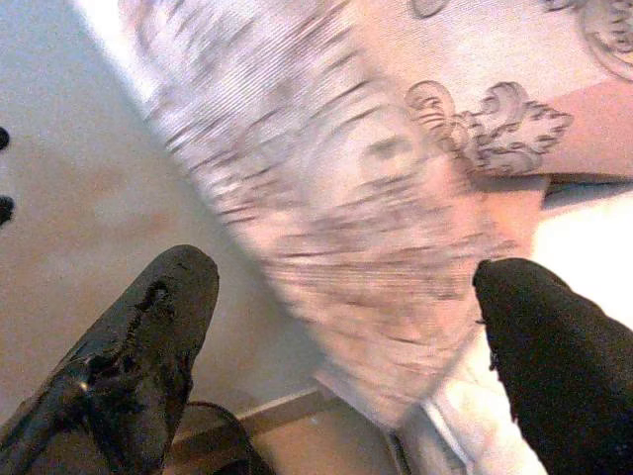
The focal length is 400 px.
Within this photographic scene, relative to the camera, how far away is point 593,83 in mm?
283

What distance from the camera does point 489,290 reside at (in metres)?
0.10

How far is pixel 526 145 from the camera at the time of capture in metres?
0.30

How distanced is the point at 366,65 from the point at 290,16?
0.04 metres

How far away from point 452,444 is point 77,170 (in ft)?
1.36

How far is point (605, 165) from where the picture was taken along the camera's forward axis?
324mm

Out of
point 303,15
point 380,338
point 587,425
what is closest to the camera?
point 587,425

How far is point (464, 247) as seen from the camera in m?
0.26

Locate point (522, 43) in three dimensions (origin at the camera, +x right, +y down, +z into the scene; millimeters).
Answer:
(135, -127, 268)

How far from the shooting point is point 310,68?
0.643 ft

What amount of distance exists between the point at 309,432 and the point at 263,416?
0.342 ft

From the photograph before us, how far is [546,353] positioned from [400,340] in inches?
7.10

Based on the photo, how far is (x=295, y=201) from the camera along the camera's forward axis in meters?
0.20

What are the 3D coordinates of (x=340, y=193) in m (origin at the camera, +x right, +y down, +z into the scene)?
(0.011, -0.021, 0.209)

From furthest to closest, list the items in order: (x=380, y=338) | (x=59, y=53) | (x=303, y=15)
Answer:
1. (x=59, y=53)
2. (x=380, y=338)
3. (x=303, y=15)

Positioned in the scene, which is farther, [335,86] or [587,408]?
[335,86]

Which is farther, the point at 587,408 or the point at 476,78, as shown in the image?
the point at 476,78

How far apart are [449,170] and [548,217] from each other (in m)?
0.15

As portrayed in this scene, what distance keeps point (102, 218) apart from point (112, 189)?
39mm

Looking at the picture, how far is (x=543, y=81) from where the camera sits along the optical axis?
28.1cm

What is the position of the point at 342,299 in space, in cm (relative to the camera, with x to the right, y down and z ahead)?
(1.3, 3.7, 23.1)

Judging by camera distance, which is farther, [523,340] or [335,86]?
[335,86]

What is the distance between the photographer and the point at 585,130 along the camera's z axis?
30.1 centimetres
